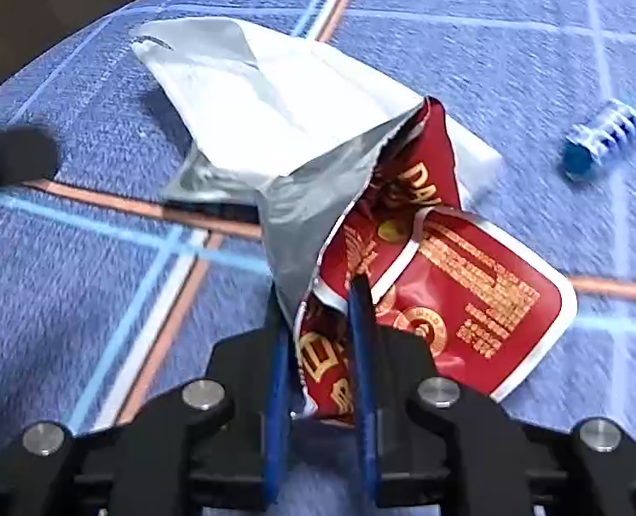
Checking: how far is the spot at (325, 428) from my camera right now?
approximately 15.3 cm

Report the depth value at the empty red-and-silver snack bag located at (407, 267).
approximately 13.5 cm

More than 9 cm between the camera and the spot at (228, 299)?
yes

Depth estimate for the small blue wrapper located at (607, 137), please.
approximately 17.0 cm

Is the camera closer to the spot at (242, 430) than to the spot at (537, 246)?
yes

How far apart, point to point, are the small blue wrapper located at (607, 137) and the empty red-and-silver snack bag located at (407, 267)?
approximately 10.2 cm

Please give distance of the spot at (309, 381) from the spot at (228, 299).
approximately 7.7 cm

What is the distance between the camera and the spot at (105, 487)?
approximately 7.2 cm

